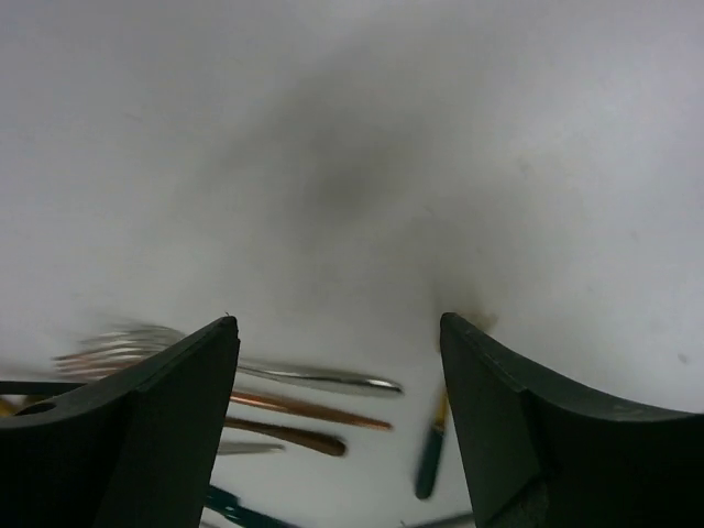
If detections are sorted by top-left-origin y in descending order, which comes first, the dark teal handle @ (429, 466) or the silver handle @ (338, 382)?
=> the dark teal handle
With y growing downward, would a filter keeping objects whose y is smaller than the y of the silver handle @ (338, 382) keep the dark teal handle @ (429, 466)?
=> no
